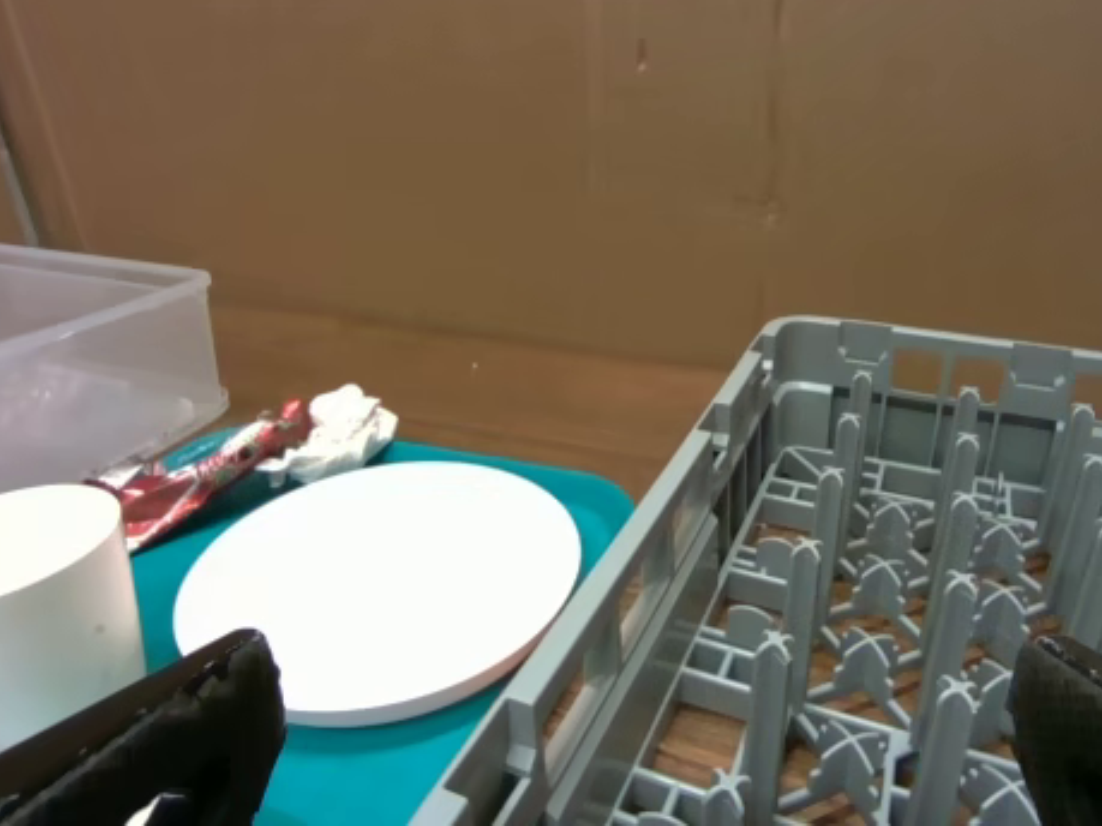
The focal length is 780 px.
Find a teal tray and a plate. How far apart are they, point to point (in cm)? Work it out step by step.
Teal tray: at (356, 776), depth ≈ 29.7 cm
Plate: at (399, 572), depth ≈ 40.4 cm
Offset in the image plane ≈ 5.6 cm
Depth offset = 40.4 − 29.7 = 10.7 cm
Distance = √(offset in the image plane² + depth offset²) = √(5.6² + 10.7²) = 12.1 cm
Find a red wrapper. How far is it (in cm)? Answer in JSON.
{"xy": [159, 493], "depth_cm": 43.3}
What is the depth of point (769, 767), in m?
0.275
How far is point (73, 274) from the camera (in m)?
0.592
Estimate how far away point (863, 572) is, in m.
0.376
